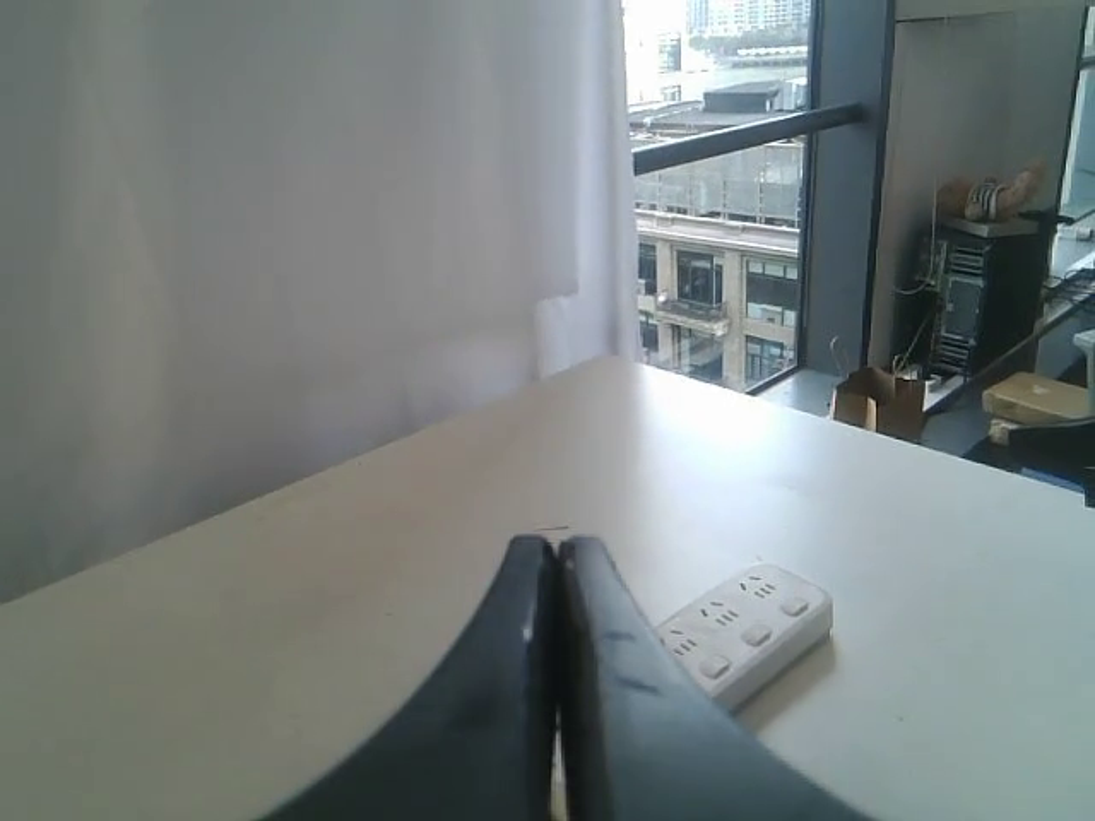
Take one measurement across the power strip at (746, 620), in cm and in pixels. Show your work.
Actual size: about 6.6 cm
Endpoints: (719, 586), (783, 668)
Size in the image = sqrt((783 - 719)^2 + (668 - 586)^2) = 104 px
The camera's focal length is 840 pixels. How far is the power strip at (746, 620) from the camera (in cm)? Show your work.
Distance = focal length * actual size / size in the image = 840 * 6.6 / 104 = 53.3 cm
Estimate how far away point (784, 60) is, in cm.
237.8
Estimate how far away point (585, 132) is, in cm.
100.0
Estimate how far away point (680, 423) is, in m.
0.893
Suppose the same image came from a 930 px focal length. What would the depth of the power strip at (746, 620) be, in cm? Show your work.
Distance = focal length * actual size / size in the image = 930 * 6.6 / 104 = 59.0 cm
